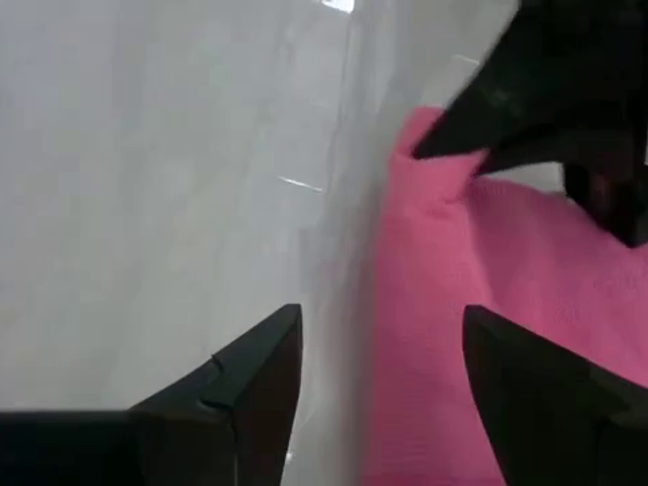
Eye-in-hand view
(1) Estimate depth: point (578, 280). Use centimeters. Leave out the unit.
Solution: 20
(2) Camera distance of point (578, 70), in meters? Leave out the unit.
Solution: 0.14
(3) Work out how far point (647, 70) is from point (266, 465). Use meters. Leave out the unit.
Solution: 0.17
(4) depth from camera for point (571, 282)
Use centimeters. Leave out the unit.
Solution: 20
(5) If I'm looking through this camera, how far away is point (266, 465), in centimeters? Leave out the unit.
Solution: 8
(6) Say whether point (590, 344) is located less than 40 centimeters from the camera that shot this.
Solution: yes
